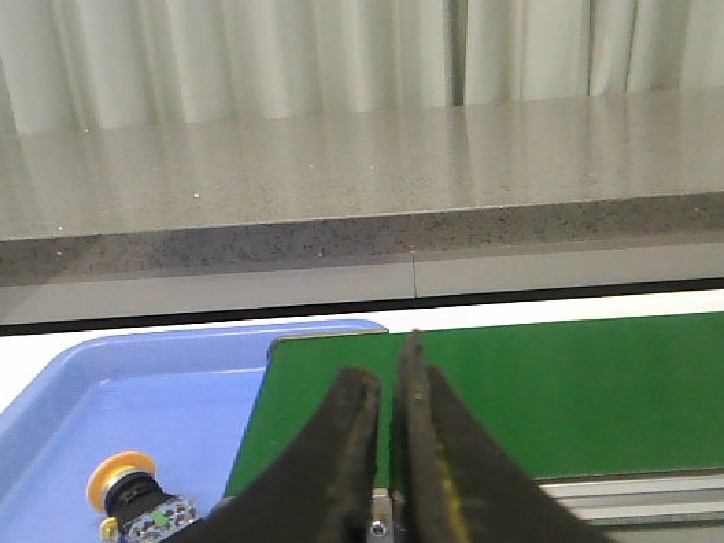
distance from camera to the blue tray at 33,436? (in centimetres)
46.7 cm

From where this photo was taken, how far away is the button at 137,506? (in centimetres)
36.6 cm

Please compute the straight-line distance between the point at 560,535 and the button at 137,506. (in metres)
0.343 m

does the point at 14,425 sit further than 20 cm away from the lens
yes

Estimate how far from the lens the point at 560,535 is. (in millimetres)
68 mm

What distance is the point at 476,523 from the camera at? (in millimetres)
69 mm

